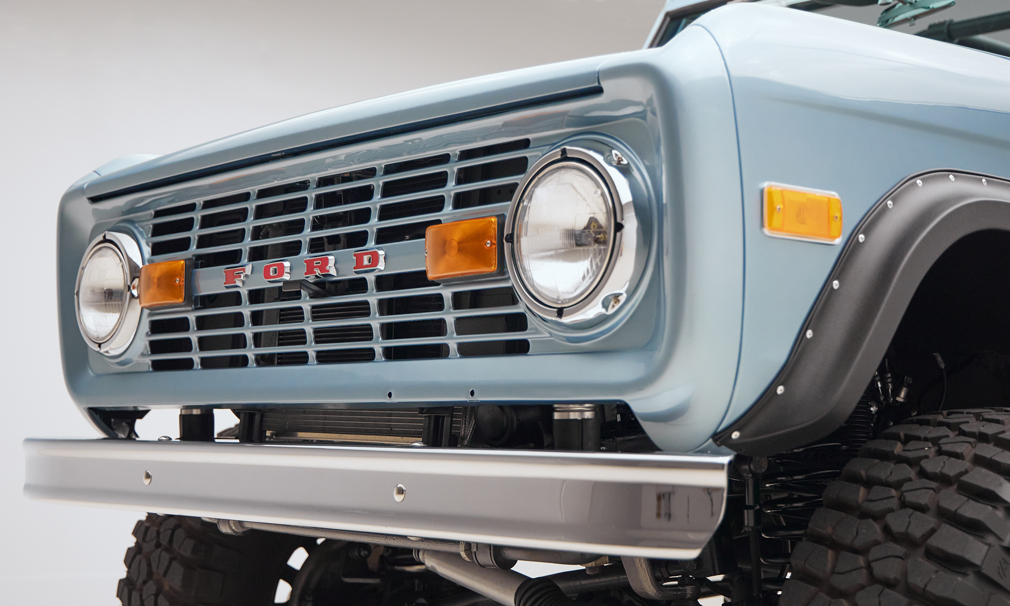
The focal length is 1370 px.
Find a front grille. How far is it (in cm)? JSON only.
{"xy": [345, 300], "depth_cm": 188.9}
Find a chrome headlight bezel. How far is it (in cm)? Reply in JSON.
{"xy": [618, 250], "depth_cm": 160.8}
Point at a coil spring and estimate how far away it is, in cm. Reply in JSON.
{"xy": [807, 483], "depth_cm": 198.7}
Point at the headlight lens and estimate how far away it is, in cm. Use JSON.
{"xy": [563, 233], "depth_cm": 164.2}
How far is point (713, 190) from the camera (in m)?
1.563
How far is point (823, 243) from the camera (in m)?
1.633
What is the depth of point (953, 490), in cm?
160.0
